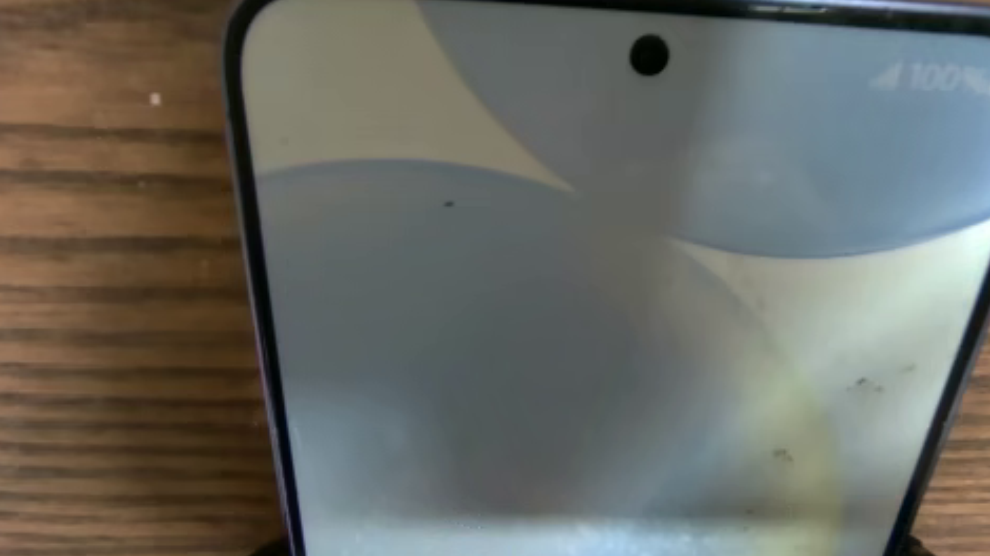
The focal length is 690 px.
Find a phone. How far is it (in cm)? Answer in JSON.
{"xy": [635, 207], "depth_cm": 6.5}
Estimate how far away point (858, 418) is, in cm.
7.7
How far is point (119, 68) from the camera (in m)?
0.069
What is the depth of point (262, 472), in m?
0.092
